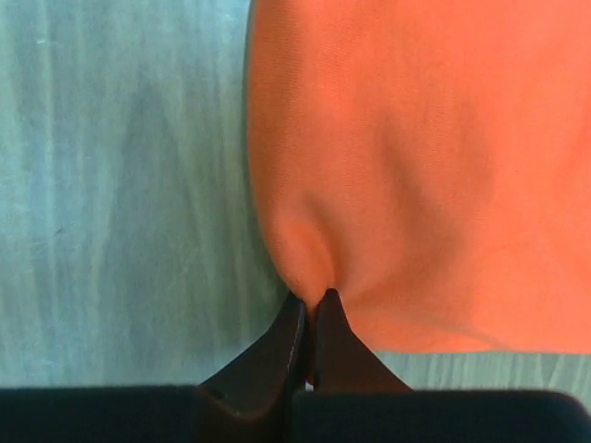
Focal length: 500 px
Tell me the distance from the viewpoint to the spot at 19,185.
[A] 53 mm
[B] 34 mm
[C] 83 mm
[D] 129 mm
D
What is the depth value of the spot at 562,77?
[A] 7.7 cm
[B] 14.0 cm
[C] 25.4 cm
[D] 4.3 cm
B
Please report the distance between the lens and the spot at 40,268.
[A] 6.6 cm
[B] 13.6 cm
B
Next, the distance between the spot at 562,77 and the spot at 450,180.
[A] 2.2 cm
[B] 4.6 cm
B
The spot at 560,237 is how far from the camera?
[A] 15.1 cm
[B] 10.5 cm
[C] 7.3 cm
A
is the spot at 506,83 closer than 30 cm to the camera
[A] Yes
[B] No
A
